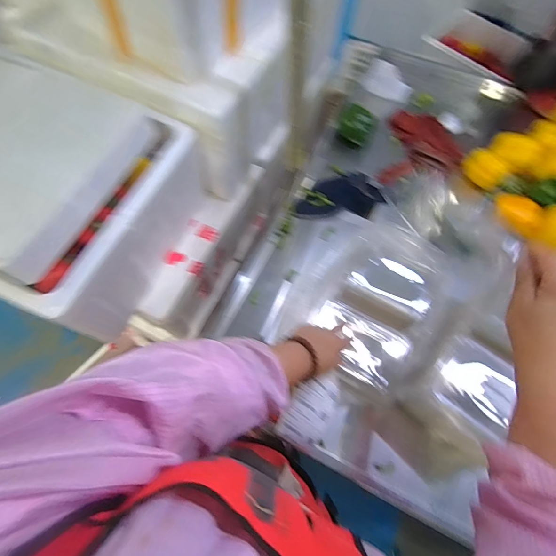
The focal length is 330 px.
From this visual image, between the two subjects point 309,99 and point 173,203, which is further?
point 309,99

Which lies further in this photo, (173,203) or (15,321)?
(15,321)

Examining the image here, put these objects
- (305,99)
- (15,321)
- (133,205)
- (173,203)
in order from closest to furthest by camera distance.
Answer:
(133,205) → (173,203) → (305,99) → (15,321)

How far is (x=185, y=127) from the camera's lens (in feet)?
2.082

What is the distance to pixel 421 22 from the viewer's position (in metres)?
1.776

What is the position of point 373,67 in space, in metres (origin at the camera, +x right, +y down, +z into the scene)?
(0.266, -0.586, 0.904)

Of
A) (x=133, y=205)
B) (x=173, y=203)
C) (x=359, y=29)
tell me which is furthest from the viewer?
(x=359, y=29)

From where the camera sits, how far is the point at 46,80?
57.1 cm

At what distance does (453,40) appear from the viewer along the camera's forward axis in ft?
5.342

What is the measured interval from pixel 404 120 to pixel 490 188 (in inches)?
10.65

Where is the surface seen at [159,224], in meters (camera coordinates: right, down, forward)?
(-0.254, -0.115, 0.697)

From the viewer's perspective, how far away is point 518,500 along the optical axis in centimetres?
27.3

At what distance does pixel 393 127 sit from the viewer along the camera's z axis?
0.838 metres

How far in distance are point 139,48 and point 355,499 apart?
1816mm

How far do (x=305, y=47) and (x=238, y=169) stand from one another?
365 mm

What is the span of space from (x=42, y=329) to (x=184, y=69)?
1.332m

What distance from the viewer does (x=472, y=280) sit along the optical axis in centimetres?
57.2

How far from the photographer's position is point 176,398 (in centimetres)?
26.5

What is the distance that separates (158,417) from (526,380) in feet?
1.112

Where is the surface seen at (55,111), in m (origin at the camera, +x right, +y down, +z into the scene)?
(-0.379, -0.284, 0.555)

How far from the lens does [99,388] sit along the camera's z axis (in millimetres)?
238

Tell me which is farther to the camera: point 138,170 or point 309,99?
point 309,99

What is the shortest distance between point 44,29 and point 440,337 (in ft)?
3.632
